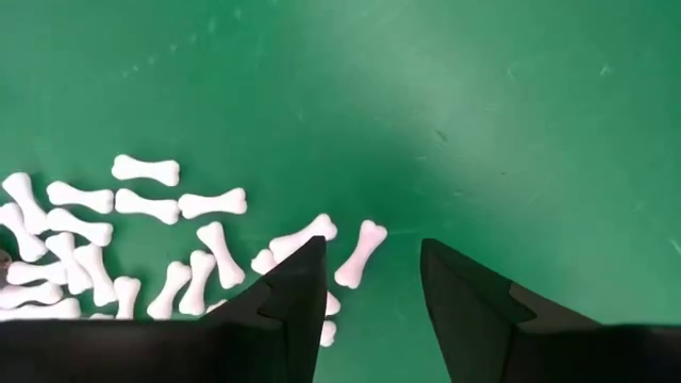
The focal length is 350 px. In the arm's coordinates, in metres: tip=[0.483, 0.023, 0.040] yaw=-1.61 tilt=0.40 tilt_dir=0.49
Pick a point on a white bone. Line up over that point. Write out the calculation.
White bone: at (361, 253)
Going straight down, the gripper lands at: (380, 244)
Error right in the image: about -0.007 m
Error up in the image: about -0.003 m
Image right, in the arm's axes = (cos(yaw), sin(yaw)) = (cos(-1.61), sin(-1.61)) = (-0.039, -0.999)
Image up, in the arm's axes = (-sin(yaw), cos(yaw)) = (0.999, -0.039)
Move = error right * image right + error up * image up = -0.007 * (-0.039, -0.999) + (-0.003) * (0.999, -0.039) = (-0.003, 0.007) m
Target = tip + move = (0.483, 0.023) + (-0.003, 0.007) = (0.480, 0.030) m
Distance to move = sqrt((-0.003)^2 + 0.007^2) = 0.008 m
Lined up before the move (within 0.02 m)? 0.008 < 0.02, so yes
